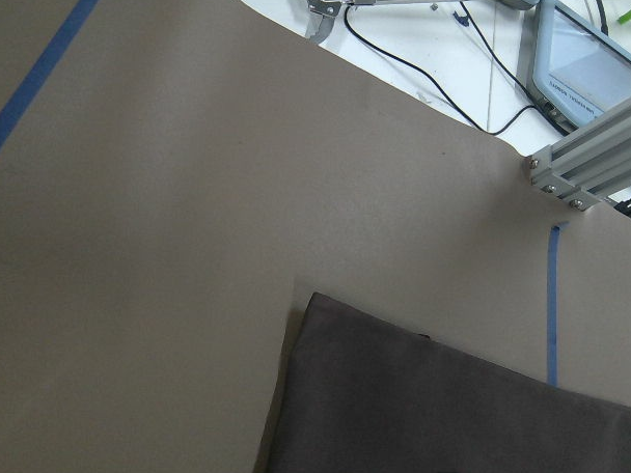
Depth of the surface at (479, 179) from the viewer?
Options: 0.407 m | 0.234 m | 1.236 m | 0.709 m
0.407 m
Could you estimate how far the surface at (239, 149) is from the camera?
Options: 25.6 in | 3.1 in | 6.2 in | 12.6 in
12.6 in
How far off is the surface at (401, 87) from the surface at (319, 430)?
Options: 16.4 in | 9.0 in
16.4 in
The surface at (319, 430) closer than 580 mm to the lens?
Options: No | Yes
Yes
